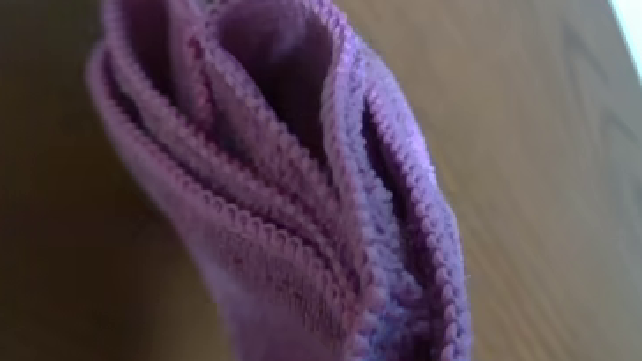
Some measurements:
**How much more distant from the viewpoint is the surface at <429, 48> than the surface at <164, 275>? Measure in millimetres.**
97

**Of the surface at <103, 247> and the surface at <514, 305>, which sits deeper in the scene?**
surface at <514, 305>

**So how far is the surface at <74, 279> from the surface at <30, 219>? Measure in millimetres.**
20

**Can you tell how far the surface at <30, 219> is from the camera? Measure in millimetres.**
157

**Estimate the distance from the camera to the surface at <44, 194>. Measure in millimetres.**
159

